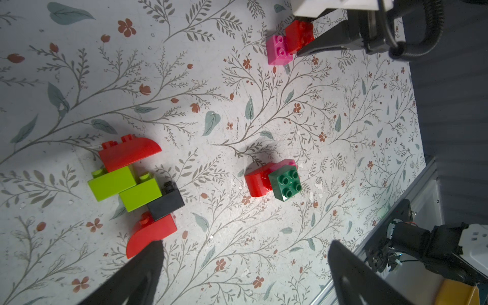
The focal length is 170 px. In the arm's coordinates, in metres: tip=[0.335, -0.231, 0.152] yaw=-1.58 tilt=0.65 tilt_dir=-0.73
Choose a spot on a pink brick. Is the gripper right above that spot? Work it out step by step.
Pink brick: at (280, 57)
Spot straight below the gripper: (195, 195)
Offset right in the picture ≈ 0.115 m
Offset up in the picture ≈ 0.177 m
Picture right, in the arm's axes = (cos(yaw), sin(yaw)) = (cos(-1.58), sin(-1.58)) = (-0.009, -1.000)
Picture up, in the arm's axes = (-sin(yaw), cos(yaw)) = (1.000, -0.009)
Move = offset right × picture right + offset up × picture up = 0.115 × (-0.009, -1.000) + 0.177 × (1.000, -0.009) = (0.176, -0.117) m
Target = tip + move = (0.335, -0.231) + (0.176, -0.117) = (0.511, -0.348) m
Length of the move = √(0.176² + (-0.117)²) = 0.211 m
Lined up (within 0.02 m)? 0.211 ≥ 0.02, so no
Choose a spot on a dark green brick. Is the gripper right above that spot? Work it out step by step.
Dark green brick: at (283, 178)
Spot straight below the gripper: (195, 195)
Offset right in the picture ≈ 0.090 m
Offset up in the picture ≈ 0.021 m
Picture right, in the arm's axes = (cos(yaw), sin(yaw)) = (cos(-1.58), sin(-1.58)) = (-0.009, -1.000)
Picture up, in the arm's axes = (-sin(yaw), cos(yaw)) = (1.000, -0.009)
Move = offset right × picture right + offset up × picture up = 0.090 × (-0.009, -1.000) + 0.021 × (1.000, -0.009) = (0.020, -0.090) m
Target = tip + move = (0.335, -0.231) + (0.020, -0.090) = (0.355, -0.321) m
Length of the move = √(0.020² + (-0.090)²) = 0.092 m
Lined up (within 0.02 m)? 0.092 ≥ 0.02, so no
